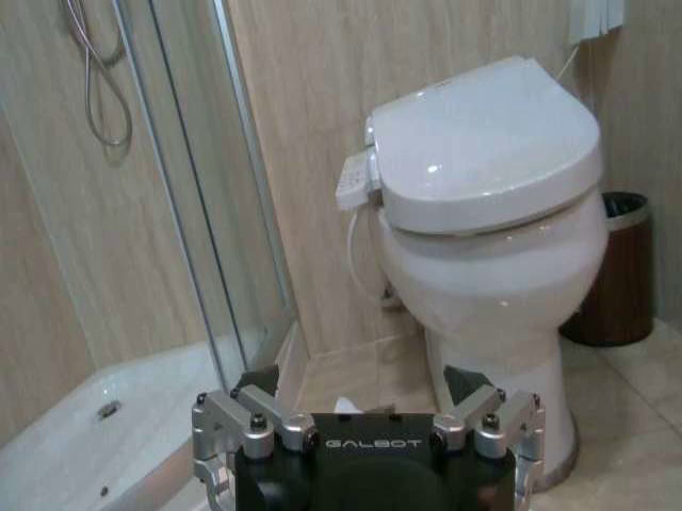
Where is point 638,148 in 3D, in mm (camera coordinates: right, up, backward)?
(780, 225, -915)

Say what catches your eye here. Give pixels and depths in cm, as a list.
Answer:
- small dark bin (616, 265): 87.0 cm

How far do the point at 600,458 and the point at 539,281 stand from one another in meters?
0.414

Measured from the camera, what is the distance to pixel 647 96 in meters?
0.859

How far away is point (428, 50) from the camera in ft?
3.573

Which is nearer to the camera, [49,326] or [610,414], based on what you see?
[610,414]

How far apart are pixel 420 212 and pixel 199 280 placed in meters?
0.557

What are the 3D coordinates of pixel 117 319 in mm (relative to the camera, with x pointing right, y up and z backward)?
(-895, -173, -1377)

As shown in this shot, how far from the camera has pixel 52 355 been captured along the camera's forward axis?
4.200 ft

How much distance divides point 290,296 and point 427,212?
83.6 cm

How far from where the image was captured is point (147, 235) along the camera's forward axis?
1.297 meters

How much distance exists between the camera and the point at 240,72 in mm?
1140

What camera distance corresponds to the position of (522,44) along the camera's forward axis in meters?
1.057

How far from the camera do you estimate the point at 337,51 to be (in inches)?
44.01

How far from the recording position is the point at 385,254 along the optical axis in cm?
70.2

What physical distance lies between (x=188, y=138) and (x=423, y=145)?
546mm

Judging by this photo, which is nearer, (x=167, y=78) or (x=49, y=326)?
(x=167, y=78)

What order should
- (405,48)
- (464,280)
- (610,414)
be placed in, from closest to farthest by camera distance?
(464,280) → (610,414) → (405,48)
